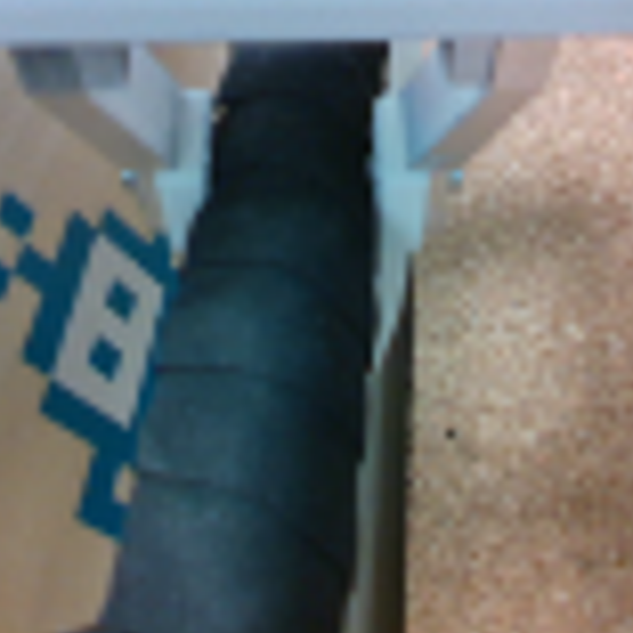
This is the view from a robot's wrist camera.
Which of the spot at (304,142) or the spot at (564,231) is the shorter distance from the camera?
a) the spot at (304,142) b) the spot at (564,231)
a) the spot at (304,142)
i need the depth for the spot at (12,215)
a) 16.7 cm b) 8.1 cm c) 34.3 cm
c) 34.3 cm
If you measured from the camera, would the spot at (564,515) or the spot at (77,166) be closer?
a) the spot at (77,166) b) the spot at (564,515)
b) the spot at (564,515)
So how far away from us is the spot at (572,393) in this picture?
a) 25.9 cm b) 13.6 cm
a) 25.9 cm
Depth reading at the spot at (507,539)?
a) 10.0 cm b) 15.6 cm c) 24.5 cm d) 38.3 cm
c) 24.5 cm
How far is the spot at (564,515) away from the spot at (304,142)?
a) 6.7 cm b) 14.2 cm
b) 14.2 cm
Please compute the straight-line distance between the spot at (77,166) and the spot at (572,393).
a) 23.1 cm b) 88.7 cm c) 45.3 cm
a) 23.1 cm
